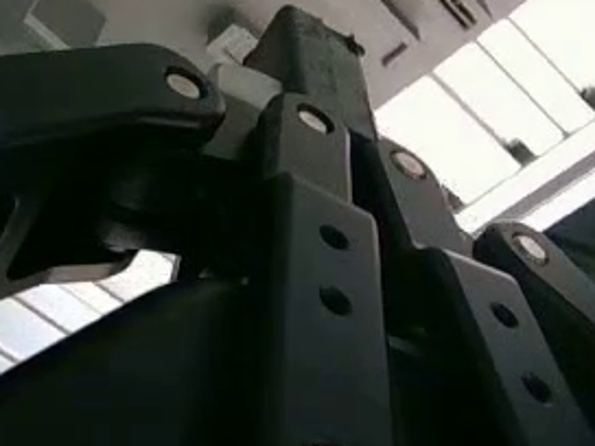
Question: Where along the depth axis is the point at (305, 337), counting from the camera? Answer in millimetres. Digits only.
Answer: 81

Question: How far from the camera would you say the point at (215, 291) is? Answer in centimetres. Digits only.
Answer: 9.2

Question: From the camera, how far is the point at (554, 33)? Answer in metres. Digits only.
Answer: 0.354

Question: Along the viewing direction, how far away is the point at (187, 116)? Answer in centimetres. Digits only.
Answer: 11.1

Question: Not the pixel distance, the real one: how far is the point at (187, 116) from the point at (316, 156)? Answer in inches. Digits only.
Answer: 0.7

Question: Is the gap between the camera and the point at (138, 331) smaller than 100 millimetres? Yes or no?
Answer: yes

